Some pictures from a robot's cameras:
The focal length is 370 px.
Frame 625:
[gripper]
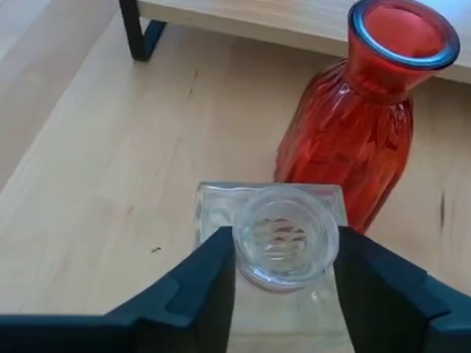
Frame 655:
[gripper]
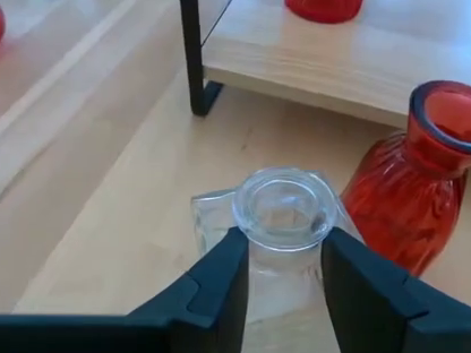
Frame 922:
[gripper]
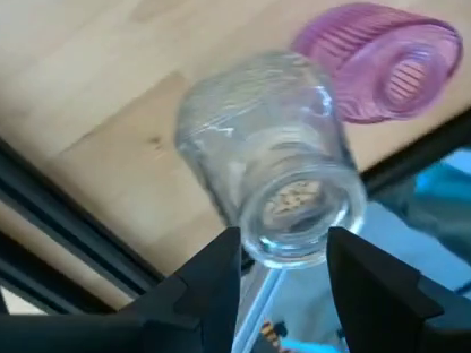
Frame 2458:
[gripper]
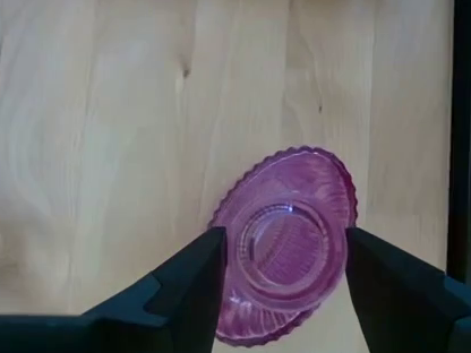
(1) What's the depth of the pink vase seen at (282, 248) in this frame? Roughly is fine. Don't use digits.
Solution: Four inches
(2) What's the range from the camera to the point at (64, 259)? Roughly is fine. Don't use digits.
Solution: Seven inches
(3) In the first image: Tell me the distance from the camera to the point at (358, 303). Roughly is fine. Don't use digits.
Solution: Three inches
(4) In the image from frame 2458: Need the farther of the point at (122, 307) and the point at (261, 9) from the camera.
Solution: The point at (261, 9)
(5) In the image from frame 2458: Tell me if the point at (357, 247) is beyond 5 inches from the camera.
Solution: No
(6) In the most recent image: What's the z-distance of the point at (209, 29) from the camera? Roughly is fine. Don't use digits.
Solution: Seven inches
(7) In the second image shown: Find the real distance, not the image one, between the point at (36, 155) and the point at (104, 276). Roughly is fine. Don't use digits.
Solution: Four inches
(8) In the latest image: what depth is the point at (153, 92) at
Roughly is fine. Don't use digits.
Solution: Seven inches
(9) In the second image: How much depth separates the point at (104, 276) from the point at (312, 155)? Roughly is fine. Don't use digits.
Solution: Two inches
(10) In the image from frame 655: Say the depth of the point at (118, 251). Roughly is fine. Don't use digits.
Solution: Eight inches
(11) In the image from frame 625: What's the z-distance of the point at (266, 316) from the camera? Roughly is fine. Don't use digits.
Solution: Four inches
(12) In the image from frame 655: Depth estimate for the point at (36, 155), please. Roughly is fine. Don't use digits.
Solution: Ten inches
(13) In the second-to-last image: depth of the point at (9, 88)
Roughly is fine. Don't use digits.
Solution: Eight inches
